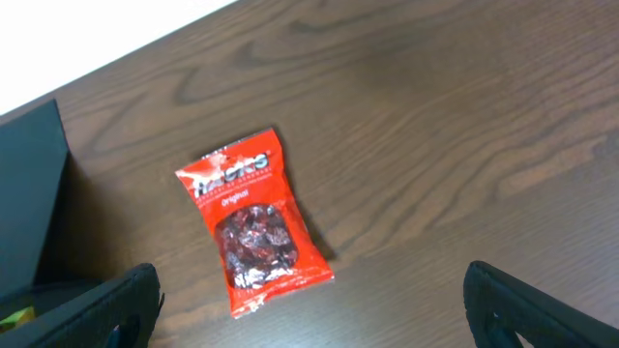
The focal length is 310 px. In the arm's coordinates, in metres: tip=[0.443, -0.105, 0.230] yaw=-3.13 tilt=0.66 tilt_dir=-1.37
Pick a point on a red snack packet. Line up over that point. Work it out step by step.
Red snack packet: at (252, 232)
Spot straight below the gripper: (339, 255)
Offset right in the picture ~ -0.084 m
Offset up in the picture ~ 0.021 m
Picture right, in the arm's axes = (cos(yaw), sin(yaw)) = (cos(-3.13), sin(-3.13)) = (-1.000, -0.012)
Picture up, in the arm's axes = (-sin(yaw), cos(yaw)) = (0.012, -1.000)
Move = offset right * picture right + offset up * picture up = -0.084 * (-1.000, -0.012) + 0.021 * (0.012, -1.000) = (0.084, -0.020) m
Goal = tip + move = (0.443, -0.105) + (0.084, -0.020) = (0.527, -0.125) m
Distance to move = sqrt(0.084**2 + (-0.020)**2) = 0.086 m
Already lined up (within 0.02 m)? 0.086 >= 0.02, so no
